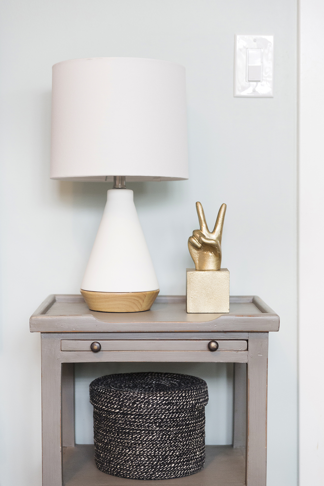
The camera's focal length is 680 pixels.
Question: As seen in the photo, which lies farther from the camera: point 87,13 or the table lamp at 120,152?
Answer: point 87,13

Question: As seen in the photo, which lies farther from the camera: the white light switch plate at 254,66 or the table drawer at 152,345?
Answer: white light switch plate

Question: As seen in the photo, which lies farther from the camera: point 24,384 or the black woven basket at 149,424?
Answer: point 24,384

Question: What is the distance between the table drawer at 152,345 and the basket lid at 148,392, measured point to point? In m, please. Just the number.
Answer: 0.116

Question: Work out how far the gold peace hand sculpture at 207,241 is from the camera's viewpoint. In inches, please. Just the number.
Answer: 50.8

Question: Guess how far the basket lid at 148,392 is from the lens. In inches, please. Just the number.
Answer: 50.7

